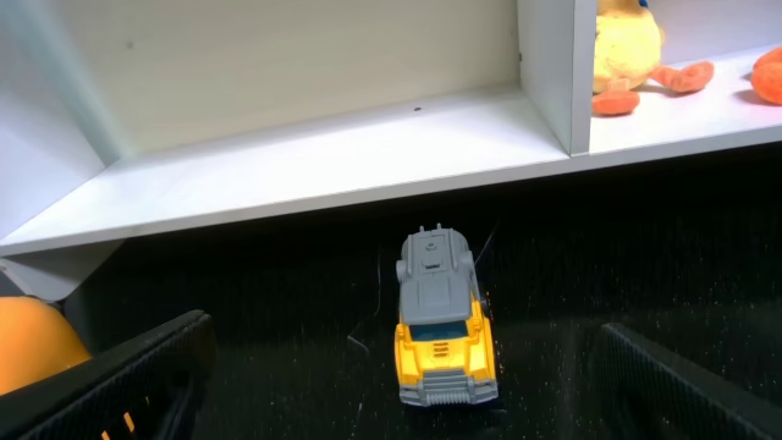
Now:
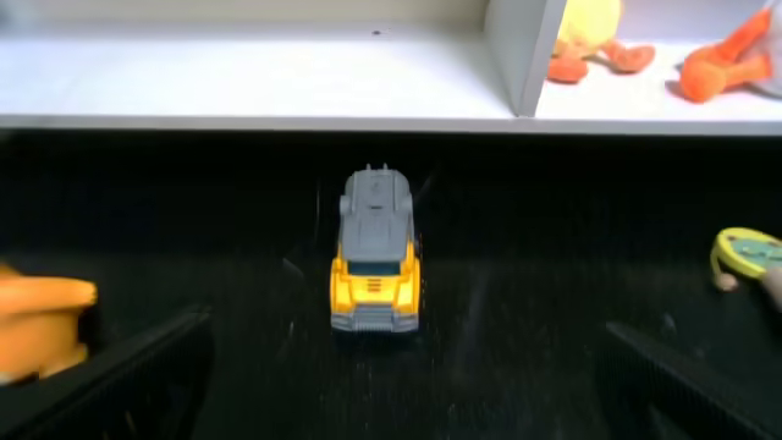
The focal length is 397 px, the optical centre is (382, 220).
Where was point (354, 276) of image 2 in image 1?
[419, 342]
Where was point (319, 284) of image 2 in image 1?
[386, 358]
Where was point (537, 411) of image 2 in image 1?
out of view
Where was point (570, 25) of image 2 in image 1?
[607, 61]
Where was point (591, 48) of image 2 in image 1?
[639, 78]
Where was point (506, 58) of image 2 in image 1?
[547, 103]
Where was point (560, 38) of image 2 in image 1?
[598, 75]
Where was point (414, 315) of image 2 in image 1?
[492, 382]
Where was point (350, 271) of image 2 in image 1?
[413, 337]
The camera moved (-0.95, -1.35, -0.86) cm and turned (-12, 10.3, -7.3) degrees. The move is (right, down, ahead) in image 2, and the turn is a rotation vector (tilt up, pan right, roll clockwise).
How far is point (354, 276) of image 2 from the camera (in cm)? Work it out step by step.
In image 1: (419, 342)
Lens distortion: small
Without the rotation = (419, 342) rotated by (12, -10.3, 7.3) degrees = (337, 255)
Disparity in y = 255 − 276 = -21 px
Pixels from centre = 255 − 220 = 35 px
Depth = (focal length × move down − pixels from centre × move ahead) ÷ disparity = (397 × (-1.35) − 35 × (-0.86)) ÷ (-21) = (-535.95 − (-30.1)) ÷ (-21) = -505.85 ÷ (-21) = 24.1 cm
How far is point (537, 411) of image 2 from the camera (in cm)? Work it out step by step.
In image 1: out of view, so can't triangulate
Estimated depth ≈ 23.2 cm
